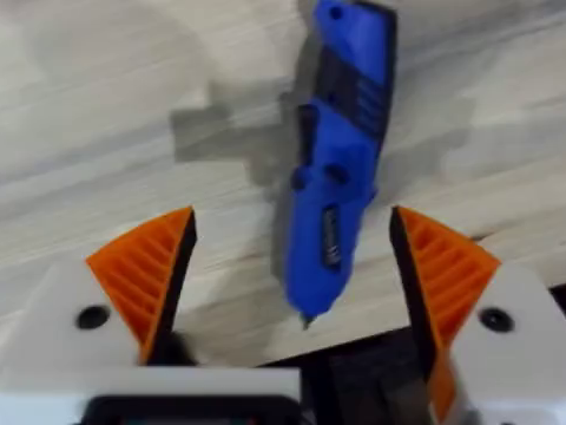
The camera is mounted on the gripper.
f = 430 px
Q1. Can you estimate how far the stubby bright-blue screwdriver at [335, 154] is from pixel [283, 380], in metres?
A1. 0.153 metres

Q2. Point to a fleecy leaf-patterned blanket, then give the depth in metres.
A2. I can't see the fleecy leaf-patterned blanket here.

